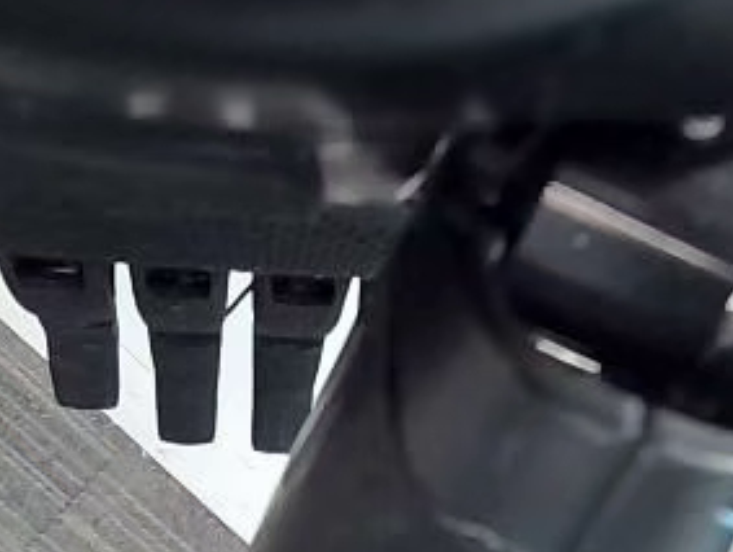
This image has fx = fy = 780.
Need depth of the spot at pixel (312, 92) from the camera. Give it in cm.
Maybe 5.5 cm.
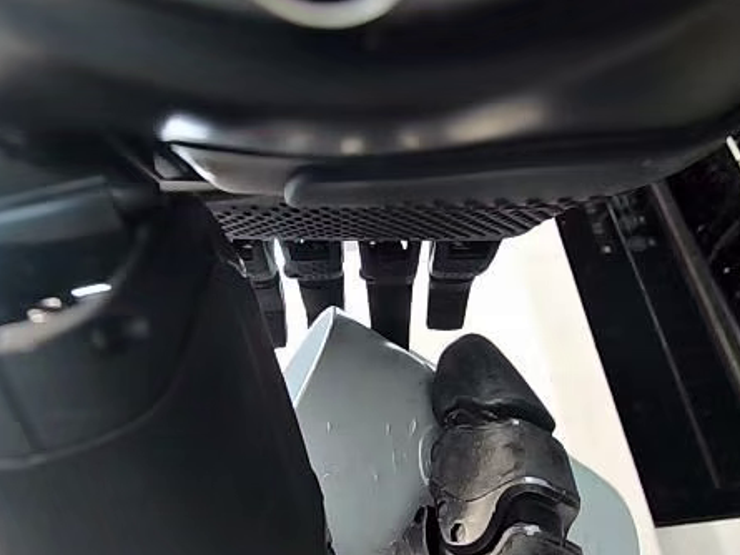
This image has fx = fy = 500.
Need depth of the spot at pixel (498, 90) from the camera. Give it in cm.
Maybe 5.1 cm.
